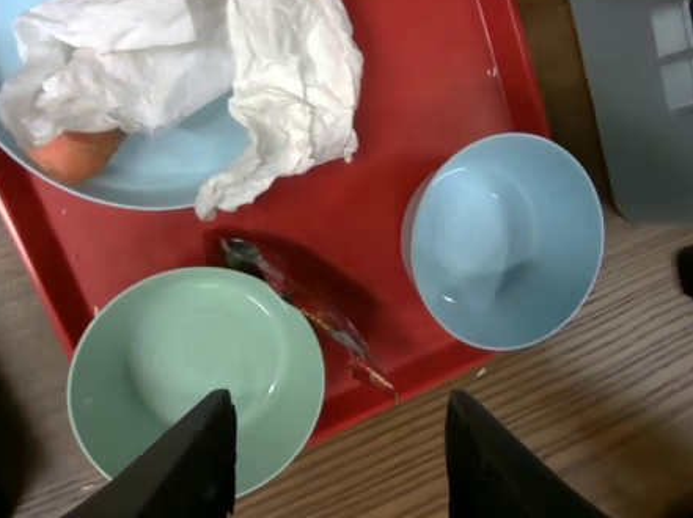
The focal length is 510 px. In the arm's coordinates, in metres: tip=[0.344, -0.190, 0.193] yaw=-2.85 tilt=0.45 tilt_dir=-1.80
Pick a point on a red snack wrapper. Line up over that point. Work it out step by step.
Red snack wrapper: pixel (234, 251)
Going straight down, the gripper lands at: (269, 283)
Error right in the image: about -0.016 m
Error up in the image: about 0.013 m
Image right, in the arm's axes = (cos(yaw), sin(yaw)) = (cos(-2.85), sin(-2.85)) = (-0.958, -0.287)
Image up, in the arm's axes = (-sin(yaw), cos(yaw)) = (0.287, -0.958)
Move = error right * image right + error up * image up = -0.016 * (-0.958, -0.287) + 0.013 * (0.287, -0.958) = (0.019, -0.008) m
New position = tip + move = (0.344, -0.190) + (0.019, -0.008) = (0.363, -0.198) m
Distance to move = sqrt(0.019^2 + (-0.008)^2) = 0.021 m
Lined up already (within 0.02 m)? 0.021 >= 0.02, so no
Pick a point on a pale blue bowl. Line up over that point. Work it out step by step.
Pale blue bowl: pixel (503, 225)
Going straight down, the gripper lands at: (269, 283)
Error right in the image: about 0.152 m
Error up in the image: about 0.025 m
Image right, in the arm's axes = (cos(yaw), sin(yaw)) = (cos(-2.85), sin(-2.85)) = (-0.958, -0.287)
Image up, in the arm's axes = (-sin(yaw), cos(yaw)) = (0.287, -0.958)
Move = error right * image right + error up * image up = 0.152 * (-0.958, -0.287) + 0.025 * (0.287, -0.958) = (-0.138, -0.068) m
New position = tip + move = (0.344, -0.190) + (-0.138, -0.068) = (0.206, -0.258) m
Distance to move = sqrt((-0.138)^2 + (-0.068)^2) = 0.154 m
Lined up already (within 0.02 m)? 0.154 >= 0.02, so no
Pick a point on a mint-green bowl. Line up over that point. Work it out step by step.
Mint-green bowl: pixel (198, 331)
Going straight down, the gripper lands at: (269, 283)
Error right in the image: about -0.035 m
Error up in the image: about -0.033 m
Image right, in the arm's axes = (cos(yaw), sin(yaw)) = (cos(-2.85), sin(-2.85)) = (-0.958, -0.287)
Image up, in the arm's axes = (-sin(yaw), cos(yaw)) = (0.287, -0.958)
Move = error right * image right + error up * image up = -0.035 * (-0.958, -0.287) + (-0.033) * (0.287, -0.958) = (0.024, 0.042) m
New position = tip + move = (0.344, -0.190) + (0.024, 0.042) = (0.368, -0.148) m
Distance to move = sqrt(0.024^2 + 0.042^2) = 0.048 m
Lined up already (within 0.02 m)? 0.048 >= 0.02, so no
